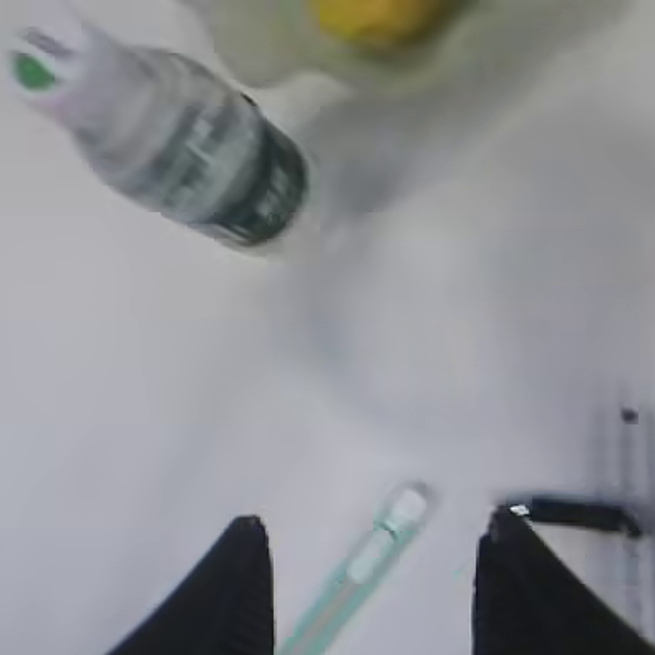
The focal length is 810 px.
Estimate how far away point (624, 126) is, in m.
0.369
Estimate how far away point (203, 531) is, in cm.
41.2
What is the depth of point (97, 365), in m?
0.440
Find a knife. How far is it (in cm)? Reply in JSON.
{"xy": [339, 614], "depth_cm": 38.7}
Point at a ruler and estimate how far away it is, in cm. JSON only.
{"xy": [639, 498], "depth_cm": 35.1}
